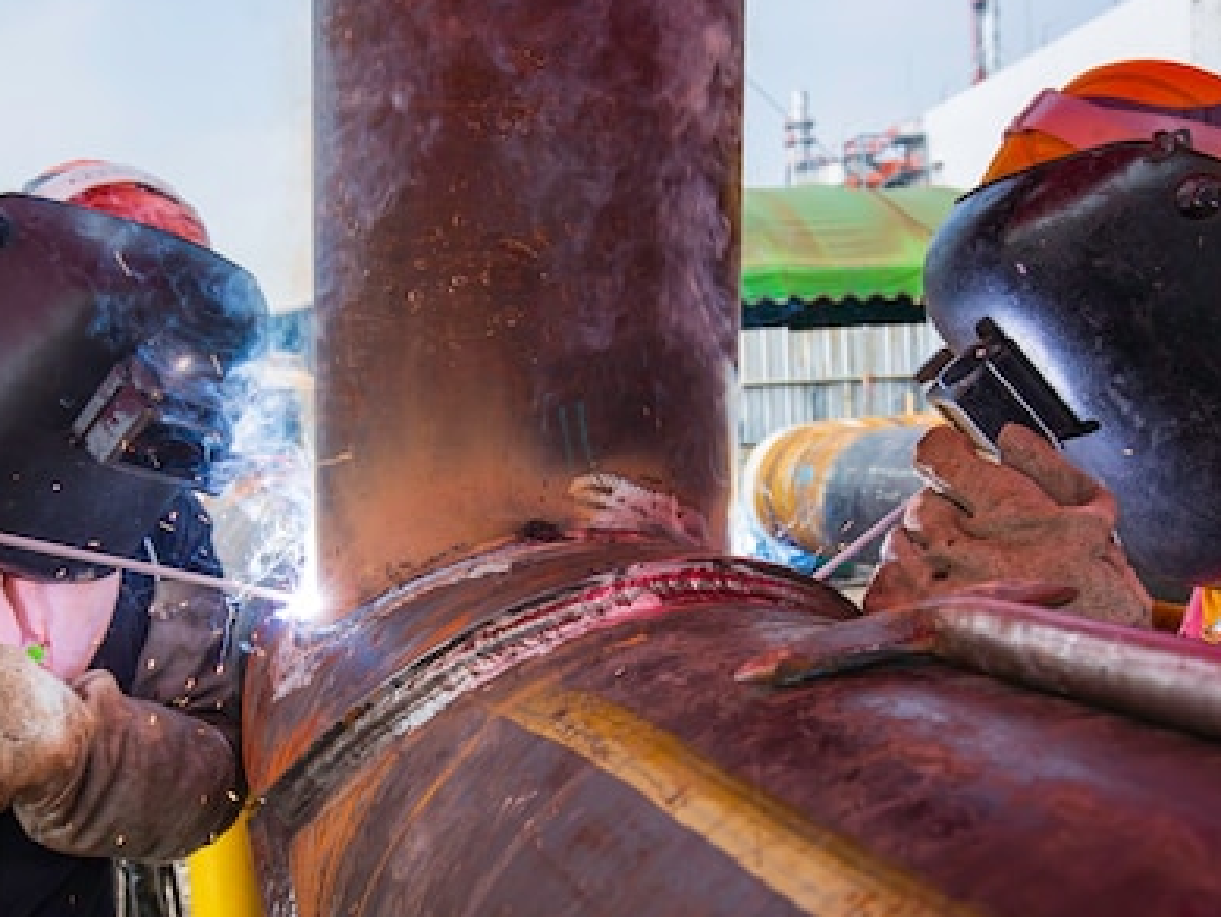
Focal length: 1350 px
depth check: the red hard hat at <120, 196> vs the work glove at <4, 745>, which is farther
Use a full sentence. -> Of the red hard hat at <120, 196> and the work glove at <4, 745>, the one farther from the camera is the red hard hat.
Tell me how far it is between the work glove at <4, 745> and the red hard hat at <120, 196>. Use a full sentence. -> From the work glove at <4, 745> to the red hard hat at <120, 196> it is 43.2 centimeters.
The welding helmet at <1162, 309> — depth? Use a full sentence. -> The welding helmet at <1162, 309> lies at roughly 87.0 centimeters from the camera.
